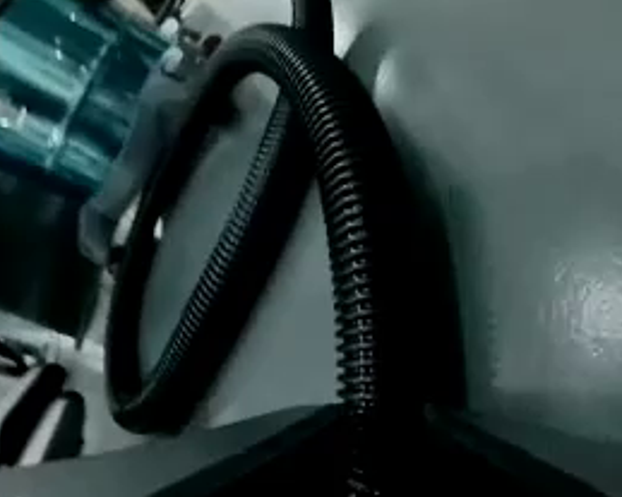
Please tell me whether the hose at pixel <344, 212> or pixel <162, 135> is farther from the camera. pixel <162, 135>
